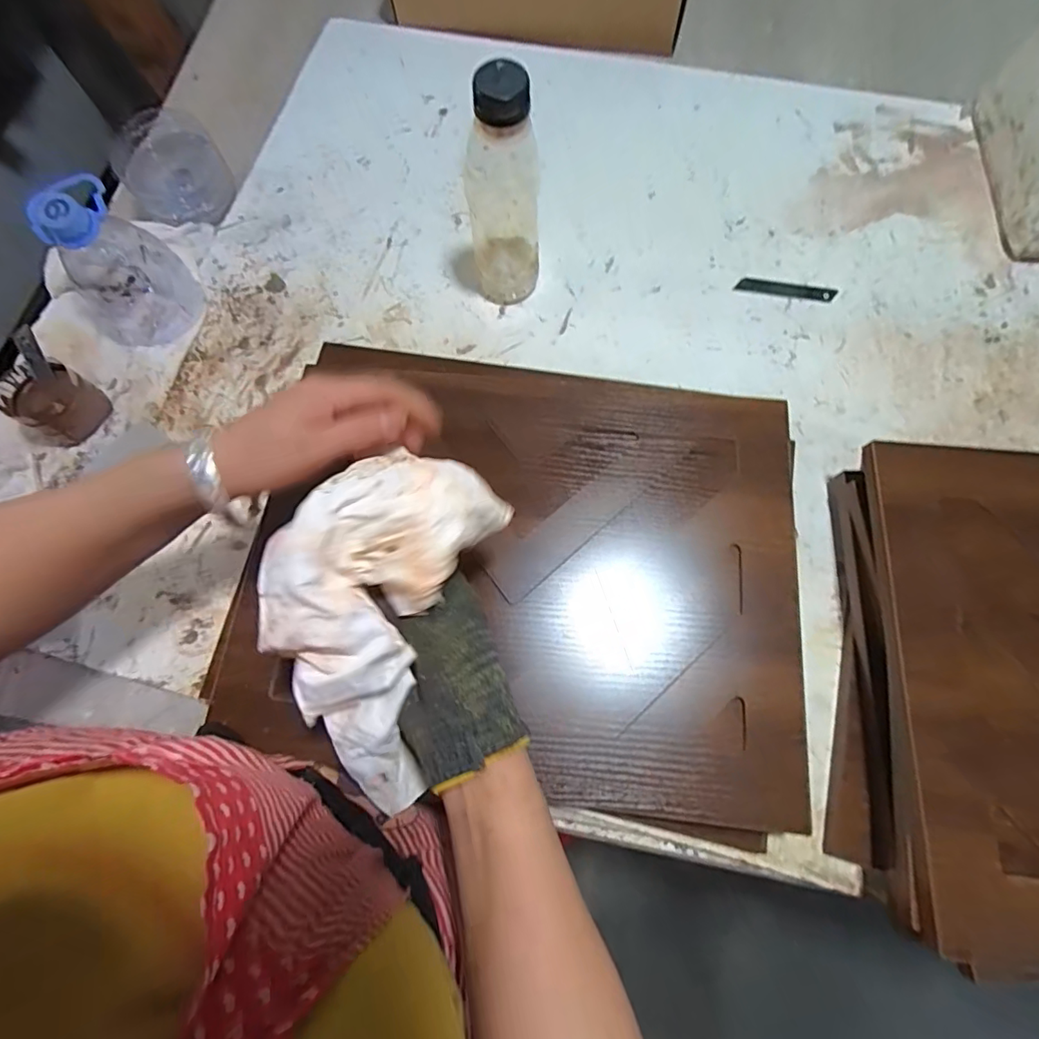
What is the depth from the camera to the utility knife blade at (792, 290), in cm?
52.4
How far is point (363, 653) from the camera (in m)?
0.26
